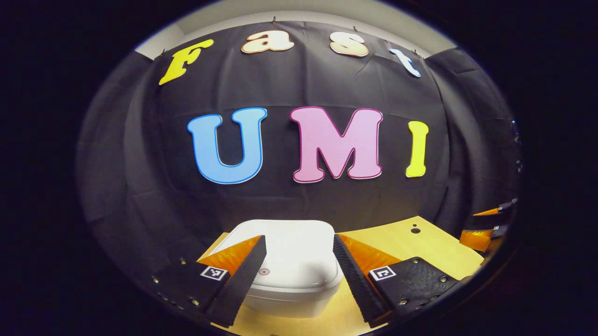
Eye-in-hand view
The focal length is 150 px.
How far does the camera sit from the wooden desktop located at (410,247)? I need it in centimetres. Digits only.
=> 41.8
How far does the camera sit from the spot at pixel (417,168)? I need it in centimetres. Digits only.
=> 55.2
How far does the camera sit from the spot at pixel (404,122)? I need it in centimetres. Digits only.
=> 50.3
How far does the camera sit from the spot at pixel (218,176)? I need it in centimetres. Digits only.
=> 52.6
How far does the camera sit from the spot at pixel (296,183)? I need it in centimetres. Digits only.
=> 56.3
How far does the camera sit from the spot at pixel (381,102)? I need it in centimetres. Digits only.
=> 48.7
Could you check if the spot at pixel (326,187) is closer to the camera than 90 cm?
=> Yes.
